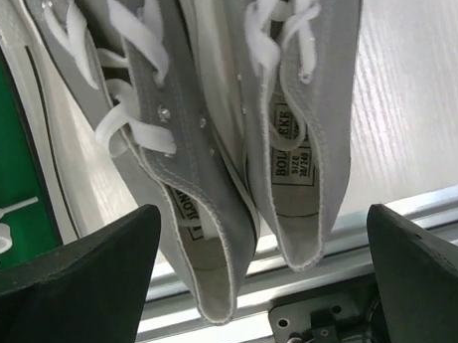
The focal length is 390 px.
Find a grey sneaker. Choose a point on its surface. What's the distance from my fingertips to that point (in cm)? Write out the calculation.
Where the fingertips would meet: pixel (262, 212), depth ≈ 14.9 cm
Grey sneaker: pixel (116, 41), depth ≈ 18.8 cm
Ahead = object depth - fingertip depth = 18.8 - 14.9 = 3.9 cm
Right of the fingertips ≈ -7.2 cm
Down from the fingertips ≈ -7.8 cm
Total distance = √(ahead² + right² + down²) = √(3.9² + (-7.2)² + (-7.8)²) = 11.3 cm
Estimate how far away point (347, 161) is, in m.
0.225
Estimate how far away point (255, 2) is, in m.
0.164
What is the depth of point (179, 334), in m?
0.295
